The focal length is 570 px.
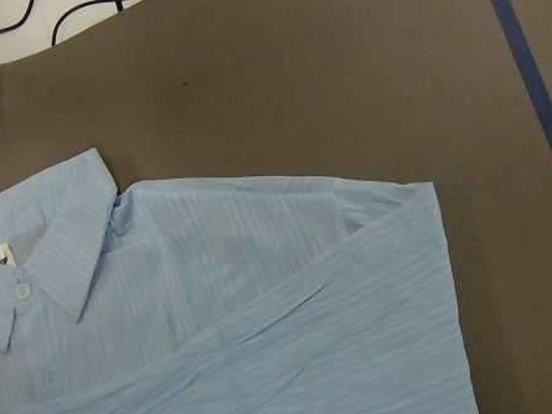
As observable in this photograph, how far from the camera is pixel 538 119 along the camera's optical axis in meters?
0.328

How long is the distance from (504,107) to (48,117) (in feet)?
1.096

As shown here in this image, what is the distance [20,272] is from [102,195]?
94 millimetres

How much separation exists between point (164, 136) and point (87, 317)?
140mm

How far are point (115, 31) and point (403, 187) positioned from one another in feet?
0.835

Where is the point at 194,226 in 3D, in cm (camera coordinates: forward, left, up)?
(39.4, 5.6, -1.3)

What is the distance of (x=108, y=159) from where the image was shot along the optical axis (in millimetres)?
431

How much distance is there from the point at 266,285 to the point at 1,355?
0.216 meters

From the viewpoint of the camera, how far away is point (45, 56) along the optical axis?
468 mm

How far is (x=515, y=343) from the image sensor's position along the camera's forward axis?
1.023 ft

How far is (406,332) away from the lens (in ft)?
1.070

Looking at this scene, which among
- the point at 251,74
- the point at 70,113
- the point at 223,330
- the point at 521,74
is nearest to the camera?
the point at 521,74

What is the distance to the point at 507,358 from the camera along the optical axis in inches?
12.28

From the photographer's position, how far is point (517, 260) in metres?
0.319

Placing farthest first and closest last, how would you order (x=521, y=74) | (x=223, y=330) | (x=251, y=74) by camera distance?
(x=251, y=74) > (x=223, y=330) > (x=521, y=74)

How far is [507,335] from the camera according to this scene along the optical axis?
1.030 feet

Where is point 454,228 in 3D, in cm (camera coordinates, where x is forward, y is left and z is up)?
(33.4, -10.6, -1.3)

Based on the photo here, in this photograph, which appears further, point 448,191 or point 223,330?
point 223,330

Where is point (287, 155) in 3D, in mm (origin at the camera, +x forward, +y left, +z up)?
(381, -8, 34)

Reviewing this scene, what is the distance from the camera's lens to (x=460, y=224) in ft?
1.095

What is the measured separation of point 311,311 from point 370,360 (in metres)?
0.047

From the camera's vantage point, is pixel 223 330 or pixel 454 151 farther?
pixel 223 330

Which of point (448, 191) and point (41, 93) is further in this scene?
point (41, 93)
